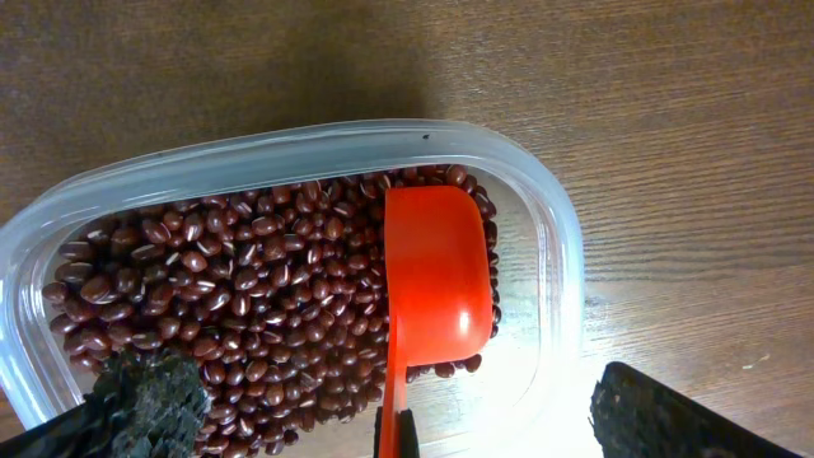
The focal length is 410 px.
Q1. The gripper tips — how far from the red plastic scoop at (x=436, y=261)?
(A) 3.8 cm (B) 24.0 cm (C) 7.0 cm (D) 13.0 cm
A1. (A)

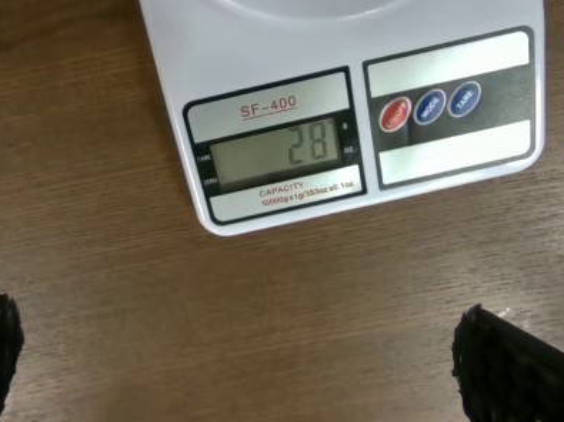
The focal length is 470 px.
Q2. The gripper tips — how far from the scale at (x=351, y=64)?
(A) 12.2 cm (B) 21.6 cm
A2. (A)

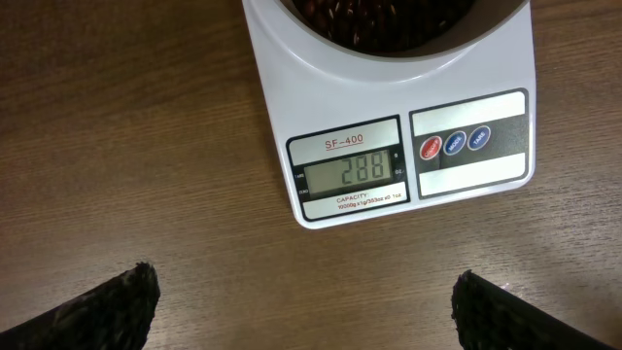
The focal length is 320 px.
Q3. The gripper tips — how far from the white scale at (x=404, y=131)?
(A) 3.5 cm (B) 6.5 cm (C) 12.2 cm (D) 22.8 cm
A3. (C)

